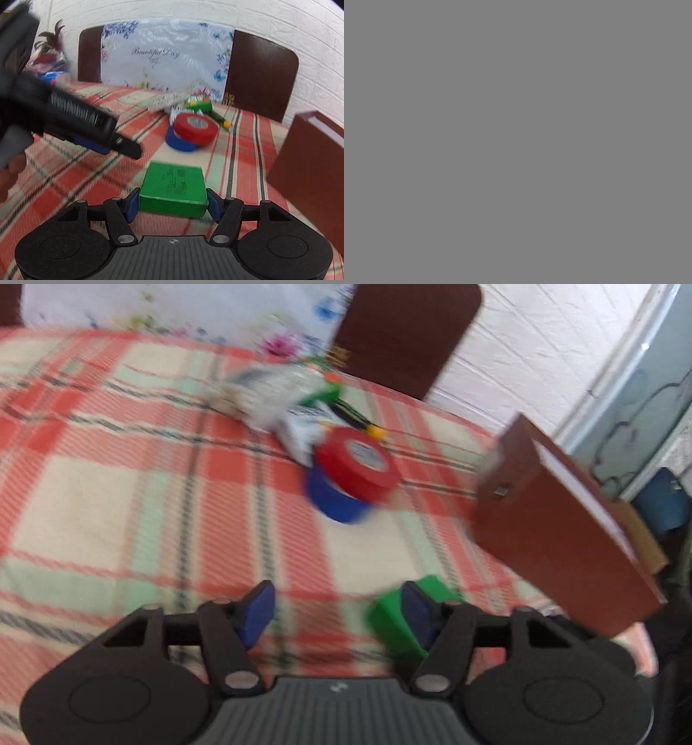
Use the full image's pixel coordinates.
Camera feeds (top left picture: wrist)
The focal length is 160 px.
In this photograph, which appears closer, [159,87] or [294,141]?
[294,141]

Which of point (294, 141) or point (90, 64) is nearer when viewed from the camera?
point (294, 141)

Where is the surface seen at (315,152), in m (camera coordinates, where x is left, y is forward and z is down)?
(-0.169, 0.136, 0.010)

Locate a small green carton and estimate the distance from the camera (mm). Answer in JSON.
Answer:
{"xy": [200, 106], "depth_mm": 366}

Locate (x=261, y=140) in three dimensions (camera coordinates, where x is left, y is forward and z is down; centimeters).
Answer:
(-19.0, 31.0, -0.3)

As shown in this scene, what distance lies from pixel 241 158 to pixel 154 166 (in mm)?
166

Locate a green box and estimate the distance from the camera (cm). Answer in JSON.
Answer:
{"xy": [173, 186], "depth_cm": 12.4}

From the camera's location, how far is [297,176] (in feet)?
0.53

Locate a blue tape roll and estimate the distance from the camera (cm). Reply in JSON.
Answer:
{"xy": [179, 143], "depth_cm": 25.1}

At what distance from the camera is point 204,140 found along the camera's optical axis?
0.817 ft

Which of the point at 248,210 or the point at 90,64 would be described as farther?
the point at 90,64

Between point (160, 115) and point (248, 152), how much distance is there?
19.6 cm

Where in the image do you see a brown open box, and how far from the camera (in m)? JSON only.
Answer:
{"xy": [308, 168], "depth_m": 0.145}

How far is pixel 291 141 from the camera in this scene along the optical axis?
0.17m

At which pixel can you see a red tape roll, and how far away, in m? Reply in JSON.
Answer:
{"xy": [196, 129], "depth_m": 0.250}

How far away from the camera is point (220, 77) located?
460 mm

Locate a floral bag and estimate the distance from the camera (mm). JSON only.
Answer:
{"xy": [168, 57], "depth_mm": 485}

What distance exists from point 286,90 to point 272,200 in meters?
0.39

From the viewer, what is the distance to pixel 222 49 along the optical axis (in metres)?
0.42

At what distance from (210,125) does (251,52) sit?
0.31m

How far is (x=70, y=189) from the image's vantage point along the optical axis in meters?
0.15

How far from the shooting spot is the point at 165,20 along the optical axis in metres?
0.44

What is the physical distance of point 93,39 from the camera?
549 millimetres
